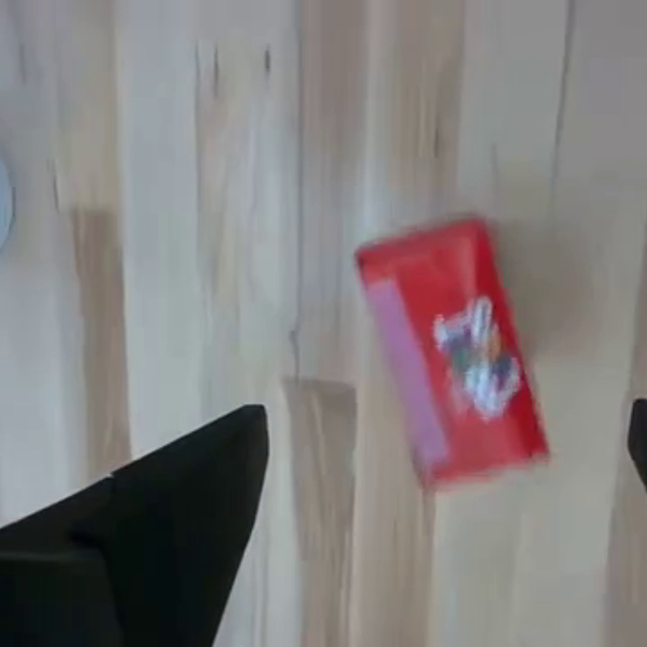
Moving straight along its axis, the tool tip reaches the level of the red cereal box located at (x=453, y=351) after 0.07 m.
